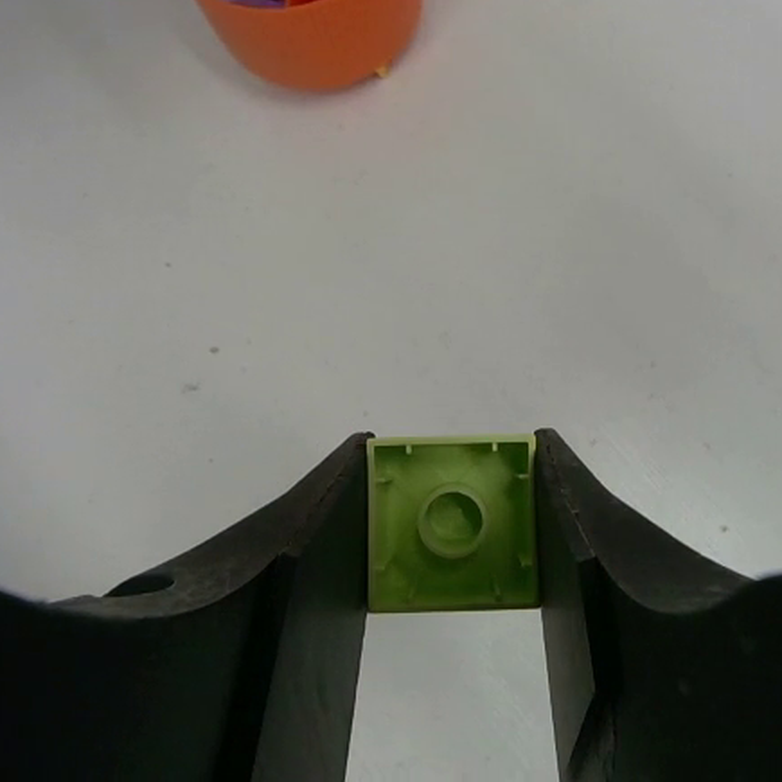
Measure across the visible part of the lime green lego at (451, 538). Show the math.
Real size ≈ 3.0 cm
Endpoints: (450, 440), (453, 609)
Apparent size = sqrt((453 - 450)^2 + (609 - 440)^2) = 169 px
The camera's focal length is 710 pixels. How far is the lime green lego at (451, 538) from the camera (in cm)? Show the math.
Depth = focal length * real size / apparent size = 710 * 3.0 / 169 = 12.6 cm
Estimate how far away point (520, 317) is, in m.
0.440
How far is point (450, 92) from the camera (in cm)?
48.6
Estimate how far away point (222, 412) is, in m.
0.435
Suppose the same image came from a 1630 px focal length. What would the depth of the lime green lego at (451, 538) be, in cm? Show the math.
Depth = focal length * real size / apparent size = 1630 * 3.0 / 169 = 28.9 cm
